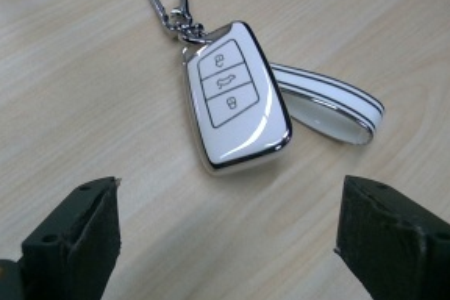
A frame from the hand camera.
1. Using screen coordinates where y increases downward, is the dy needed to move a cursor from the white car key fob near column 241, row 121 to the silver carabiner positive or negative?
negative
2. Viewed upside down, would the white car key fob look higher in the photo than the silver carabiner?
yes
